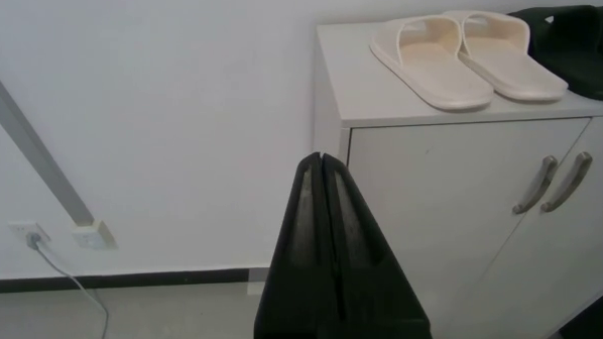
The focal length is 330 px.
Input: Give the pixel coordinates of the cabinet. Format: JSON
Output: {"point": [427, 195]}
